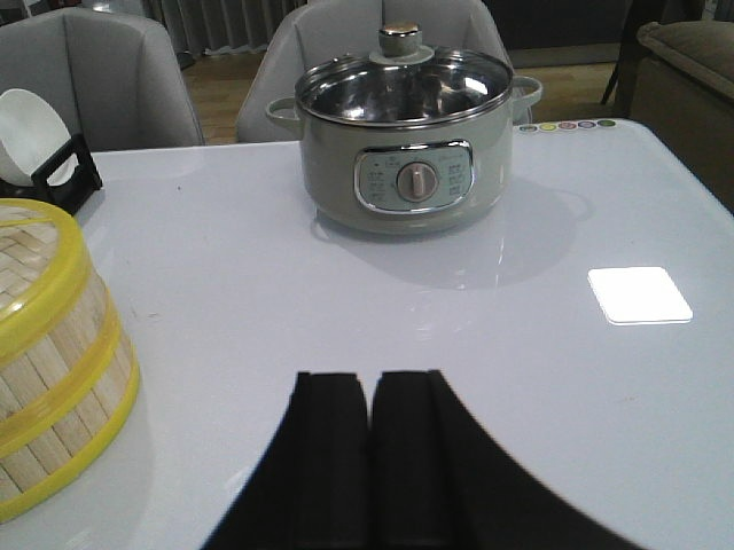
the electric pot near x=404, y=138 distance from lens: 53.4 cm
